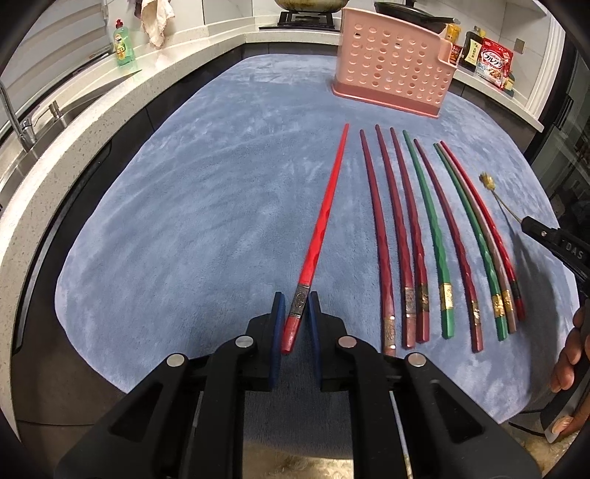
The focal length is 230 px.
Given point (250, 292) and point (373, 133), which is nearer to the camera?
point (250, 292)

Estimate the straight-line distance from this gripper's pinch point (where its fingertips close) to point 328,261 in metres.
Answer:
0.034

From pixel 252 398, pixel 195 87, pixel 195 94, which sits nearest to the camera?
pixel 252 398

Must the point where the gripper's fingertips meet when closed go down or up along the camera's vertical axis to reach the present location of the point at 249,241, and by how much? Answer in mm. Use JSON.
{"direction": "up", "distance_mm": 33}

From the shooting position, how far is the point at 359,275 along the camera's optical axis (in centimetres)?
14.3

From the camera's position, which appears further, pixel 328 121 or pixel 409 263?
pixel 328 121

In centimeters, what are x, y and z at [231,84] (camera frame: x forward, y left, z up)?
(30.9, 11.0, 26.3)

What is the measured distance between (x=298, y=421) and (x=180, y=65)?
0.522 m

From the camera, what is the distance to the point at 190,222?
6.28 inches

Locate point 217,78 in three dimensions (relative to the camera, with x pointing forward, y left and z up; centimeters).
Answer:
(33.8, 15.2, 31.1)

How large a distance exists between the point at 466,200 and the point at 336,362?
0.215 m

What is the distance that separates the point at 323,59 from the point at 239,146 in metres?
0.420

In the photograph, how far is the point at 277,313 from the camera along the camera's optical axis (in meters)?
0.100

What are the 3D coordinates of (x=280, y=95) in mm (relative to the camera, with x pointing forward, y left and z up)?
(277, 22, 205)

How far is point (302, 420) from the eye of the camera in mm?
96

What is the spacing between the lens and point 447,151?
0.766ft

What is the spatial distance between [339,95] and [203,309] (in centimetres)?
32.7

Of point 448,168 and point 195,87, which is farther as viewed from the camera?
point 195,87

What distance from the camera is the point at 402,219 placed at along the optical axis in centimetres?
16.3

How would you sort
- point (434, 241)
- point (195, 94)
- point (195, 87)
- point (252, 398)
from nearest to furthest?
point (252, 398)
point (434, 241)
point (195, 94)
point (195, 87)

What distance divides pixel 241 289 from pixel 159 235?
8.1 cm

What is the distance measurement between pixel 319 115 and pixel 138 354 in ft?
0.970

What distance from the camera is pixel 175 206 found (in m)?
0.168

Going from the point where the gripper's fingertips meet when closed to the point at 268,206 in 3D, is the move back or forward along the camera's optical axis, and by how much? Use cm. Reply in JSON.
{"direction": "forward", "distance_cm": 3.8}

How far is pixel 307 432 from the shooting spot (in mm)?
92

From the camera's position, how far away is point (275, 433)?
9.1 centimetres

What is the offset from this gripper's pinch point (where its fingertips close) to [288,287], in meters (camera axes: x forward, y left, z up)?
(0.007, 0.004, 0.005)
